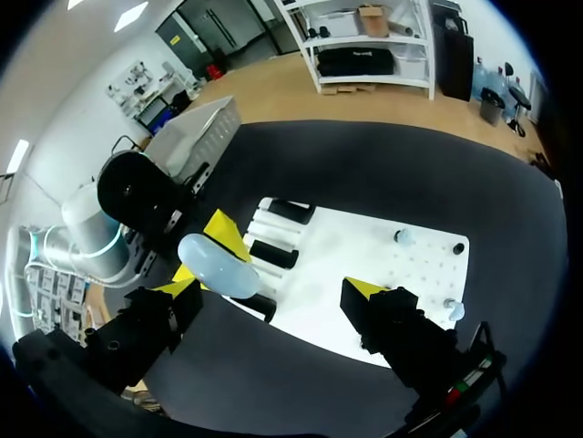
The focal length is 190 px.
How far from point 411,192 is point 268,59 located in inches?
157.13

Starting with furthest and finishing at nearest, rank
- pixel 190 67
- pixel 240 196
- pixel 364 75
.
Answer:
pixel 190 67 → pixel 364 75 → pixel 240 196

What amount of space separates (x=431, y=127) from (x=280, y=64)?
2619 millimetres

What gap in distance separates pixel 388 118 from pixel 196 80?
4.20 meters

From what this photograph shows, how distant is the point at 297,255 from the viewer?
8.69 inches

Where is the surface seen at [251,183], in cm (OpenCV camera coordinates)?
(-4.7, -5.0, 32.6)

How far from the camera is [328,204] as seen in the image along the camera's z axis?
0.25 m

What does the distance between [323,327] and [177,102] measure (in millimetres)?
4034

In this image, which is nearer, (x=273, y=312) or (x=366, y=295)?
(x=366, y=295)

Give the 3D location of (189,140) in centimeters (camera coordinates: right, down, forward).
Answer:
(-29.2, -23.6, 55.2)

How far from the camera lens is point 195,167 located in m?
0.36

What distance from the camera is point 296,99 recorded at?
1.75 metres

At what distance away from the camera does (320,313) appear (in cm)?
18.7

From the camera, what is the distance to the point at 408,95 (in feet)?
3.98

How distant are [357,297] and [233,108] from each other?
0.46m

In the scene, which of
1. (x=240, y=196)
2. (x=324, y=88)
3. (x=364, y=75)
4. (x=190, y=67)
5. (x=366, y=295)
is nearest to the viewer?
(x=366, y=295)

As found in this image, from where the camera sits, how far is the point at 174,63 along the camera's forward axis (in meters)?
2.74

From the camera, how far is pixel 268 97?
200.4cm

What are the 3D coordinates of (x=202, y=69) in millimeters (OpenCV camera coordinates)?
(-1679, -3145, 3119)

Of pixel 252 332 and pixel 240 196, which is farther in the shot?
pixel 240 196

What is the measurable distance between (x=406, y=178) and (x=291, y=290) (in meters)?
0.21

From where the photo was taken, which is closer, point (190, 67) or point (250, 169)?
point (250, 169)

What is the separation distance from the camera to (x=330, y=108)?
148.6 cm
